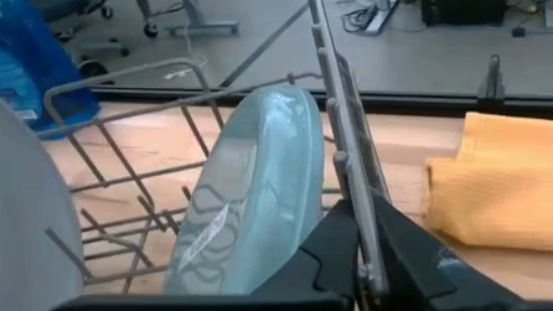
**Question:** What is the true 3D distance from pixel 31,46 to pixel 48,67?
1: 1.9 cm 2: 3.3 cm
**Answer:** 2

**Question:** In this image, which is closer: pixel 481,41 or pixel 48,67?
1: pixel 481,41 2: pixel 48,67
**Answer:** 2

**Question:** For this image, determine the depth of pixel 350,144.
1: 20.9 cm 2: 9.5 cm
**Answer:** 2

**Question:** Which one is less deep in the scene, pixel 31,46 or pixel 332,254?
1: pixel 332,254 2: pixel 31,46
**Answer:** 1

